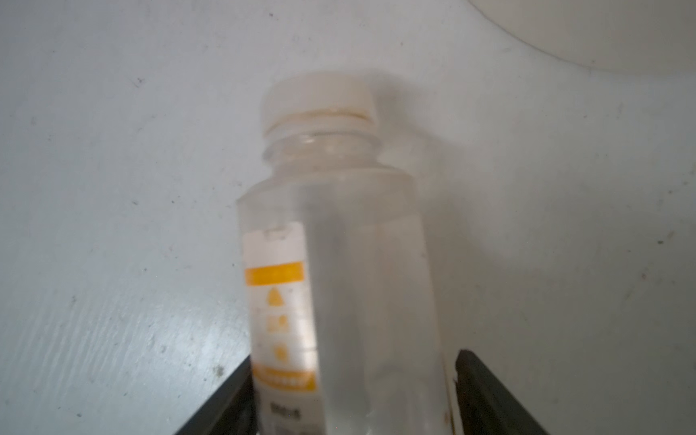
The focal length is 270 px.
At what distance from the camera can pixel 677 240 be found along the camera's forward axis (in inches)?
4.31

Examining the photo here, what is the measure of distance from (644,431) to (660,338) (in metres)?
0.036

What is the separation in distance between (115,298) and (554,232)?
191 millimetres

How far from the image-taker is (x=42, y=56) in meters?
0.132

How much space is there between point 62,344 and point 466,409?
161mm

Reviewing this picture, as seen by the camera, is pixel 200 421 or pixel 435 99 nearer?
pixel 200 421

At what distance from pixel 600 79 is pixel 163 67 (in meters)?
0.198

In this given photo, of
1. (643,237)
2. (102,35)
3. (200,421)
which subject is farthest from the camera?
(102,35)

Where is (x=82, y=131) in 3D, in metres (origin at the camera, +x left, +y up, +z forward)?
(0.120, 0.036, 0.128)

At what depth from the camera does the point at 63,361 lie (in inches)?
4.80

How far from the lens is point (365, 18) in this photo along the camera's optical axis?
12.3 centimetres

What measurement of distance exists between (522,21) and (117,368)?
8.83 inches

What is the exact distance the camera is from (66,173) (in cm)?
12.7

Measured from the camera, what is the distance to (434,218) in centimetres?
11.6

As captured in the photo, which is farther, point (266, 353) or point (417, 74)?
point (417, 74)

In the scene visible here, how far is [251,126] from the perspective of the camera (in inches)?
4.82

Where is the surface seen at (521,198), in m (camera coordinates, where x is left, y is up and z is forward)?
(-0.076, 0.008, 0.115)

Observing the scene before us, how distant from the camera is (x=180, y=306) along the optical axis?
0.120 meters

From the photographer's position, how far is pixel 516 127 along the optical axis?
11.6cm

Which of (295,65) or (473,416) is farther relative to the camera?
(295,65)

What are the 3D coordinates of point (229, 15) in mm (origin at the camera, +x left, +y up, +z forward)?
(55, 88, 127)

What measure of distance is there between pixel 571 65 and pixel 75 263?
0.234 meters

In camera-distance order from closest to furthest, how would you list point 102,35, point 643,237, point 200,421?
1. point 200,421
2. point 643,237
3. point 102,35
